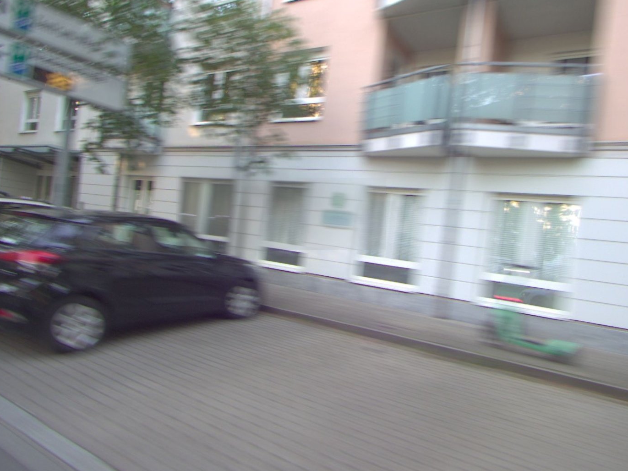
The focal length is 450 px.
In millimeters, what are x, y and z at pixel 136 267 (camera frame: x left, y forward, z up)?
(2061, 5524, -369)

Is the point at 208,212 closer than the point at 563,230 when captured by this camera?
No

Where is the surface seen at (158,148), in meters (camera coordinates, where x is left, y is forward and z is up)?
(4.49, 13.80, 2.43)

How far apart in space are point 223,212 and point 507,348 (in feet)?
26.8

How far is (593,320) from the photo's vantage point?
269 inches

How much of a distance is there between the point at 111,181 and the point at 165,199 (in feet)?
9.48

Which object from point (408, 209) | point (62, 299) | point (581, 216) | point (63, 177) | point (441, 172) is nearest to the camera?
point (62, 299)

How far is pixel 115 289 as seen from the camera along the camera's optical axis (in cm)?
523

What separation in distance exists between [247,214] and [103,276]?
655 centimetres

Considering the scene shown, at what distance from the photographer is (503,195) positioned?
8.00 metres

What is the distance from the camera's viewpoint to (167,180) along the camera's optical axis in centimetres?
1364

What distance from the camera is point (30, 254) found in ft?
15.3

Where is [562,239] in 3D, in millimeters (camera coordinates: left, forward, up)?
(-4270, 7414, -67)

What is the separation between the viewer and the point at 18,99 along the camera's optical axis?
19895mm

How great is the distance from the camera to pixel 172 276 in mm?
5905

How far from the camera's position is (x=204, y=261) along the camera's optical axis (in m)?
6.44

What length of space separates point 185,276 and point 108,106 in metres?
3.02

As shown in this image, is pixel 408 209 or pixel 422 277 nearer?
pixel 422 277

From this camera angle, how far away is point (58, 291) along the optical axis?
474 cm

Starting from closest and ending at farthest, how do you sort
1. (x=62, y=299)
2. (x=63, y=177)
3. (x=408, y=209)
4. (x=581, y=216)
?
(x=62, y=299) < (x=581, y=216) < (x=408, y=209) < (x=63, y=177)

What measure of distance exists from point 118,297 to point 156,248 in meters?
0.84

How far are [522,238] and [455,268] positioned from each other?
1.30 meters

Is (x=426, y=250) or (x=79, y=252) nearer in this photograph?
(x=79, y=252)
